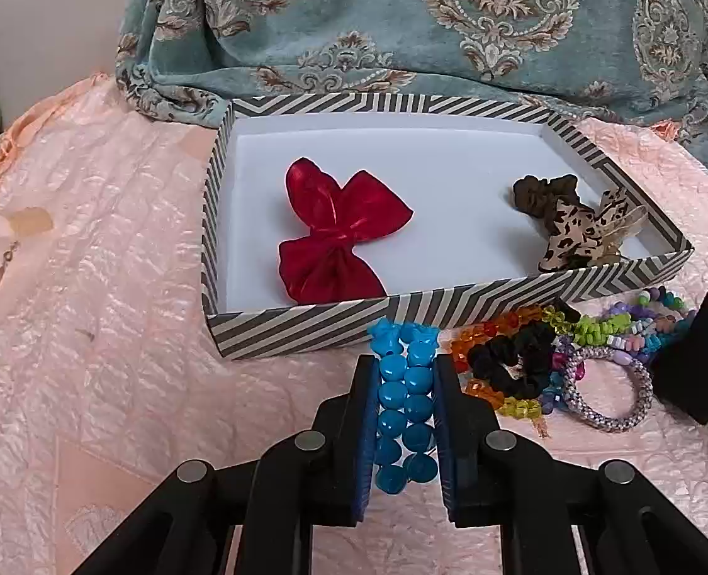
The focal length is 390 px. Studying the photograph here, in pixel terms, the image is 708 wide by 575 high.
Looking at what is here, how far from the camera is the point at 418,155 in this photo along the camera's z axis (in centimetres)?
31.1

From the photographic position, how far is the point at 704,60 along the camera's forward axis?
0.454 m

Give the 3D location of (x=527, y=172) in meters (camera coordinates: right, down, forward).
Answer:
(0.154, -0.104, 0.312)

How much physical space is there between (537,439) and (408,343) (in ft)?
0.285

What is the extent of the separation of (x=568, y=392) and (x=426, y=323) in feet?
0.257

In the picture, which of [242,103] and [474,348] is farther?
[242,103]

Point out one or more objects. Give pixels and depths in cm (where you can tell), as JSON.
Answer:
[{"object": "leopard-print bow", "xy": [587, 232], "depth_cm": 21.9}, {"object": "peach bedspread", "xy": [93, 285], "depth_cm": 18.6}, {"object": "brown scrunchie", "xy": [542, 192], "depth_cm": 26.2}, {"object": "blue bead bracelet", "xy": [404, 398]}, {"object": "silver woven bracelet", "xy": [612, 396]}, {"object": "striped box", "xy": [306, 329], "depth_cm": 16.6}]

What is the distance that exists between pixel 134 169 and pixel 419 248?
25.2 cm

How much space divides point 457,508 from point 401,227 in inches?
7.66

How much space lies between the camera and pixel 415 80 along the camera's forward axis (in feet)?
1.260

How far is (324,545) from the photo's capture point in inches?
4.85

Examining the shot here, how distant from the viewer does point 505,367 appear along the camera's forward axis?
0.601ft

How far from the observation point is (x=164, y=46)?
0.346 m

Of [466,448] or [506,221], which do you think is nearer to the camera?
[466,448]

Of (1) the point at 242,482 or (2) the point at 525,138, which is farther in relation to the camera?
(2) the point at 525,138

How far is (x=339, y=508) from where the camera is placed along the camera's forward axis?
66mm

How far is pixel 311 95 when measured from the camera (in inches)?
11.92

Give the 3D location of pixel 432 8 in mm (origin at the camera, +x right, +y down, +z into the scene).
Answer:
(80, -324, 358)
